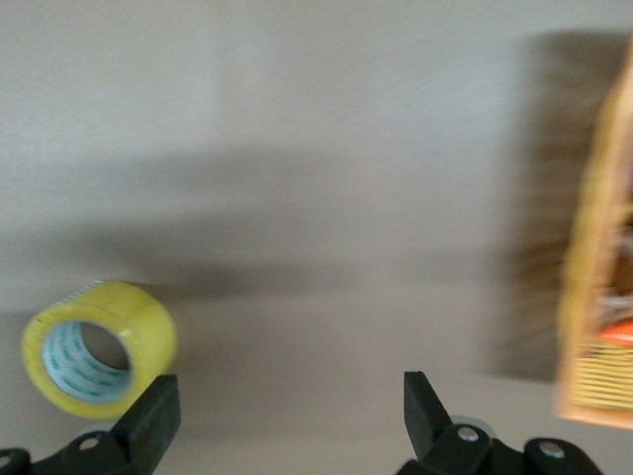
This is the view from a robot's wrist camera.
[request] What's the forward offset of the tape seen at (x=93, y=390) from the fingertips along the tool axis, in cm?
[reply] About 15.5 centimetres.
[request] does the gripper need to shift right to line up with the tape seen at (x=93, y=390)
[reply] nope
